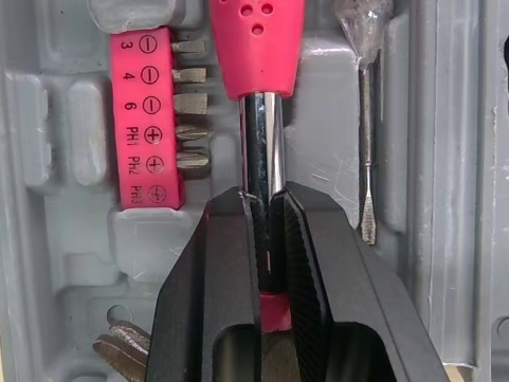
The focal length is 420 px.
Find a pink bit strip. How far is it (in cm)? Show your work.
Position in the image: (145, 119)
Edge pixels: (138, 31), (153, 208)
Span in pixels = √((153 − 138)² + (208 − 31)²) = 178 px
Real span ≈ 4.7 cm
Depth = focal length × real span ÷ span in pixels = 420 × 4.7 ÷ 178 = 11.1 cm
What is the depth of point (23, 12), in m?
0.114
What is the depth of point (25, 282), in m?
0.118
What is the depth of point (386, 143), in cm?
10.9
